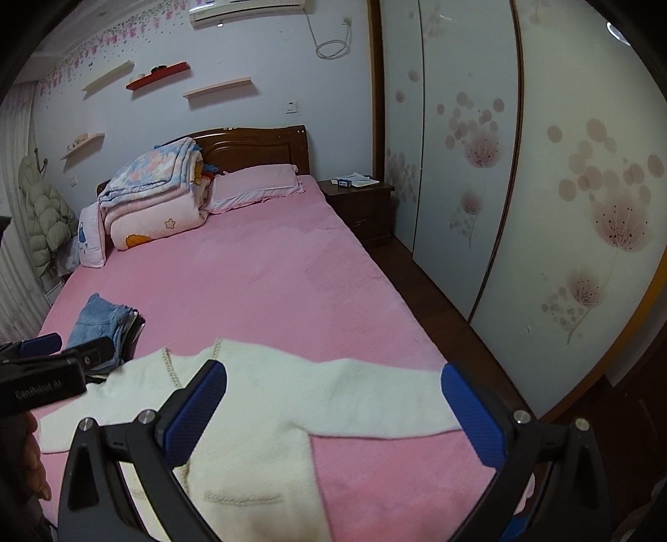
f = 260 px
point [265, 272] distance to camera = 87.2 cm
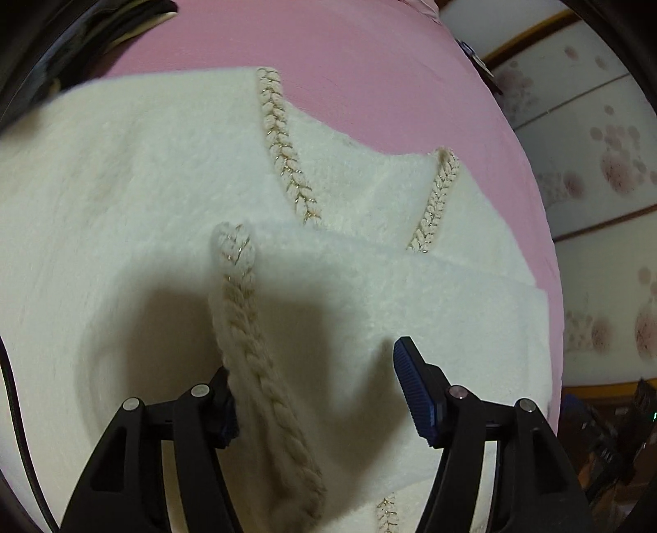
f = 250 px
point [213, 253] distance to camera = 10.0 cm
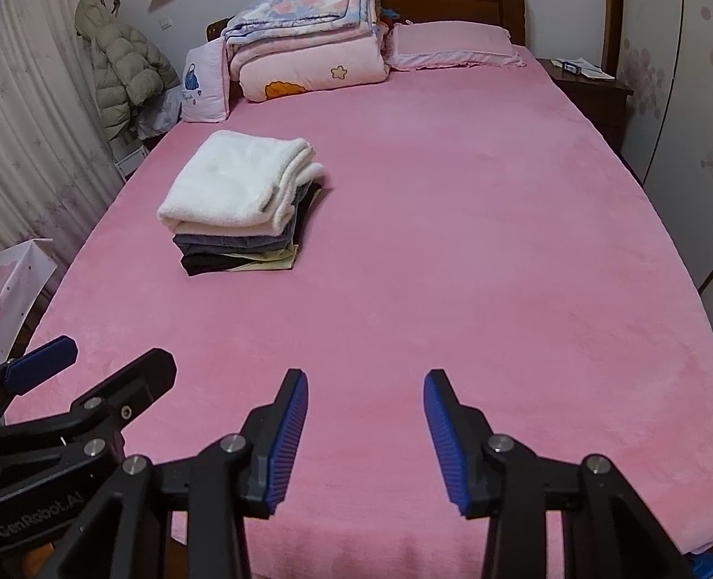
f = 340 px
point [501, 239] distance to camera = 58.9 cm
